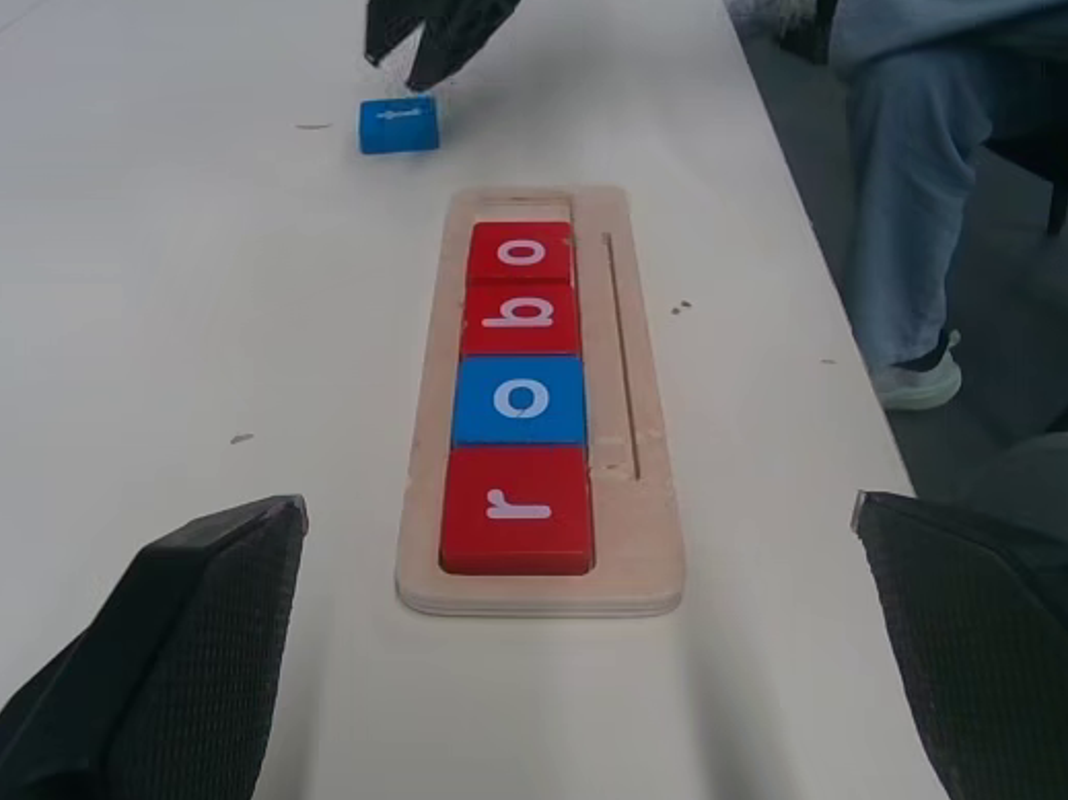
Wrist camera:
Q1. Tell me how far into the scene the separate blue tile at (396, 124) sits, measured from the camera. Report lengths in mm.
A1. 312 mm

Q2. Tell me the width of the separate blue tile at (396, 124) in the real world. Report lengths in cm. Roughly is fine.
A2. 3 cm

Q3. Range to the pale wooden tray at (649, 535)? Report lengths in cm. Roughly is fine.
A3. 18 cm

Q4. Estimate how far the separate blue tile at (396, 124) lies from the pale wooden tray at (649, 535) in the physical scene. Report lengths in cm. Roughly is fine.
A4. 21 cm

